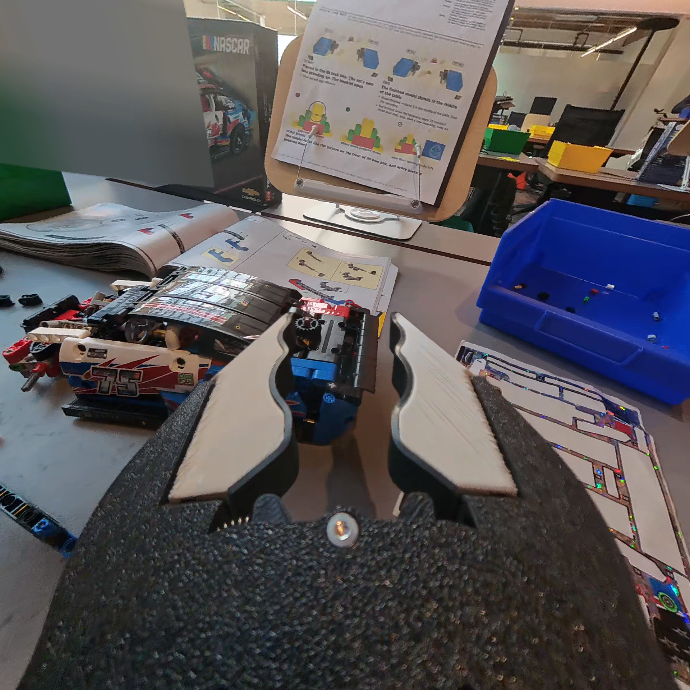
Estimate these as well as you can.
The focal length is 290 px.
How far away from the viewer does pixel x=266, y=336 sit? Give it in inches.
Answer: 4.5in
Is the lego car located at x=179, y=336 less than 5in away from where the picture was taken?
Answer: no
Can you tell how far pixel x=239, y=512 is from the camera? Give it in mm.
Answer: 64mm
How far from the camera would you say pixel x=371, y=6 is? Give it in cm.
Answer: 44.6cm
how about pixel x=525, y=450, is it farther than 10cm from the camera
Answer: no
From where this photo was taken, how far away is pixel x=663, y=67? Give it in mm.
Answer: 4246mm
